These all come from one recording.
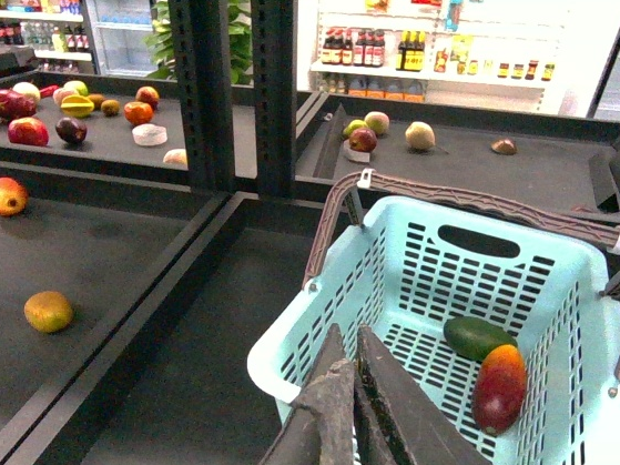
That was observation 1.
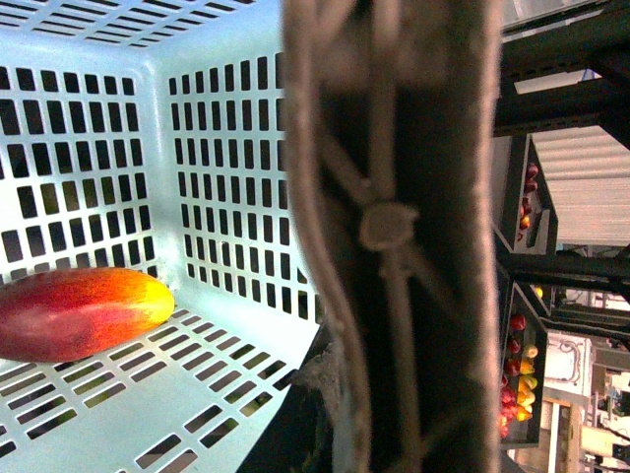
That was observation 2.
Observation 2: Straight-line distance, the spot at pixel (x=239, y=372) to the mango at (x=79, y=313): 11.0 cm.
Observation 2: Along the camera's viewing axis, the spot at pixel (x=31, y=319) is 22.5 cm out.
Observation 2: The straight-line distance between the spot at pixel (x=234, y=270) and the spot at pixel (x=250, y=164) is 9.0 cm.
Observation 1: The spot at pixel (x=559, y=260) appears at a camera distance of 55.3 cm.
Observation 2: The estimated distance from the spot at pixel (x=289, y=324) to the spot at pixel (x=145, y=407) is 10.9 cm.
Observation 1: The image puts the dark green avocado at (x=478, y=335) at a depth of 59.0 cm.
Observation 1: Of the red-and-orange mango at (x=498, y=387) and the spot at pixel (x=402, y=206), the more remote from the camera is the spot at pixel (x=402, y=206).
